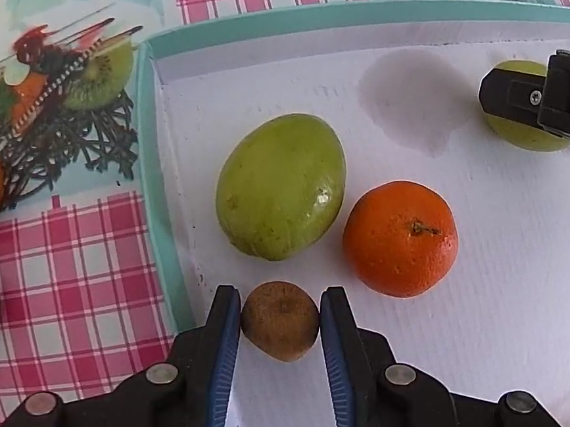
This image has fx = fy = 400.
- In normalised coordinates running from -1 at the right edge to +1 at the left edge, is the orange located at column 401, row 234's horizontal coordinate positive or negative?
- Negative.
- If a flashlight at the green fruit located at column 281, row 183 were aimed straight at the orange located at column 401, row 234, which way across the photo would its beam point, left or right?
- Right.
